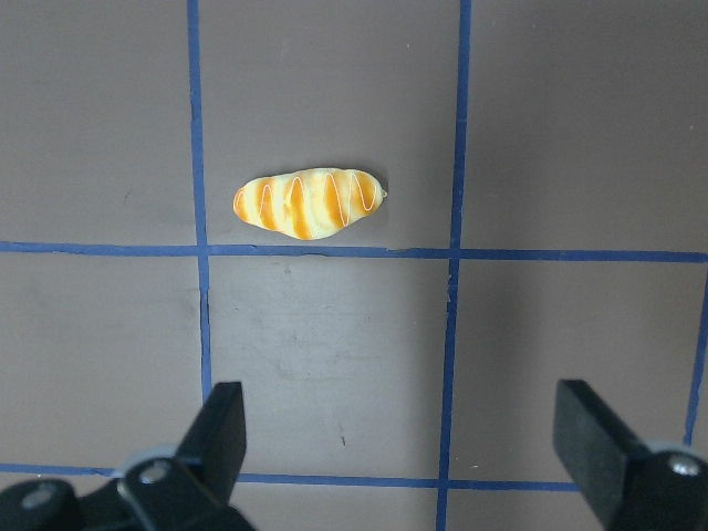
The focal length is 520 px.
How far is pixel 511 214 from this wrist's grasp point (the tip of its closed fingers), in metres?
0.346

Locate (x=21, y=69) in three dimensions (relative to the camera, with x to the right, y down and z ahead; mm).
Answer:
(-307, -175, 463)

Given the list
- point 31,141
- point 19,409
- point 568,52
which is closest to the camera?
point 568,52

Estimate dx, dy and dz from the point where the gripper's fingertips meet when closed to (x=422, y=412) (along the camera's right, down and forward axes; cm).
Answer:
(4.7, 10.8, 35.3)

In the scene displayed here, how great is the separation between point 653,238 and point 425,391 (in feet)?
0.833

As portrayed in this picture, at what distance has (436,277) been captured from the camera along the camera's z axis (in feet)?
1.592

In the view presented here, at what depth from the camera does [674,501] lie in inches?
3.50

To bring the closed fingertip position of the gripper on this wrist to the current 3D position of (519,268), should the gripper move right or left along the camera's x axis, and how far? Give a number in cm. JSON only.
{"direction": "right", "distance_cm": 13.3}

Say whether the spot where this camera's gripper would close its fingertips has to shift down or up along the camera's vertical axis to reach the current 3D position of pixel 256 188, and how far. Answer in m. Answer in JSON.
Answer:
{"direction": "up", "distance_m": 0.104}

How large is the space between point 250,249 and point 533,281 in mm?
266

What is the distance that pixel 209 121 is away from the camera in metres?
0.465

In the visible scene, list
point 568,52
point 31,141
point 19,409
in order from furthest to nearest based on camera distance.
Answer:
point 19,409, point 31,141, point 568,52

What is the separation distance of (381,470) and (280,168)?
1.037 ft

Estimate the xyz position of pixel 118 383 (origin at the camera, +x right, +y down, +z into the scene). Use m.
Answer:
(-0.245, 0.120, 0.518)

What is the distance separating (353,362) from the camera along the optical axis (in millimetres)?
505

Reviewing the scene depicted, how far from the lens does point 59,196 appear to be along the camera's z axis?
0.483 m

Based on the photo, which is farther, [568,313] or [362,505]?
[362,505]

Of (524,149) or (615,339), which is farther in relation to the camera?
(615,339)

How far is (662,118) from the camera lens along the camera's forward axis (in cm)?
45.0

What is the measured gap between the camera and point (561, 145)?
0.458 metres

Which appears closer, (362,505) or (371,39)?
(371,39)

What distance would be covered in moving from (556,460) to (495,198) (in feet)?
0.887

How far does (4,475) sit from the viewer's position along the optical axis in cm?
54.1

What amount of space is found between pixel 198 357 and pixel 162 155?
0.645 feet

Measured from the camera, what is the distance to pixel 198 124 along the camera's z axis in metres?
0.466

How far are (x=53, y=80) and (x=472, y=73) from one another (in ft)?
1.226

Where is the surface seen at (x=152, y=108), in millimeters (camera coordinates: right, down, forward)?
(-190, -139, 465)
